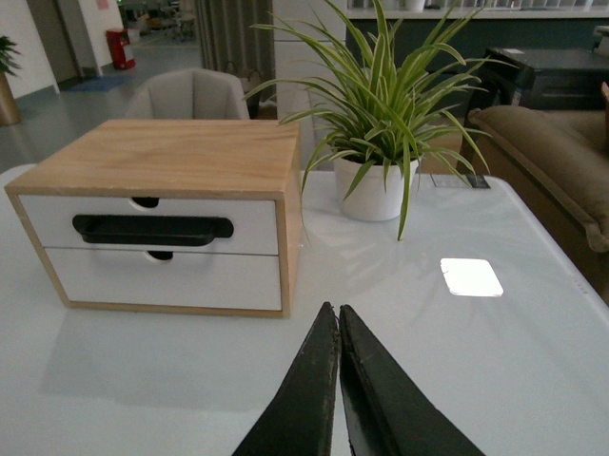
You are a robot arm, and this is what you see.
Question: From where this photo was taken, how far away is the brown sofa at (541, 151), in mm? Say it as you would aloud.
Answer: one thousand two hundred nine millimetres

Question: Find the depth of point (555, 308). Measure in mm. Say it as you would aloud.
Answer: five hundred sixty-eight millimetres

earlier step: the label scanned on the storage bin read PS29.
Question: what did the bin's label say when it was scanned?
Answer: it said PS29

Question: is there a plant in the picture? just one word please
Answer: yes

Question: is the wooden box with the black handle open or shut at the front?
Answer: it's shut.

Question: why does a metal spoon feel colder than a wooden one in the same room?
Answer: metal conducts heat away from your hand faster than wood does.

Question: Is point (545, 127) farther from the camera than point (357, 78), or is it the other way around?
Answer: point (545, 127)

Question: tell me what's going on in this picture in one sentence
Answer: a dark gripper reaches over a white table that has a wooden box with a white front and a leafy potted plant on it, with office furniture in the background.

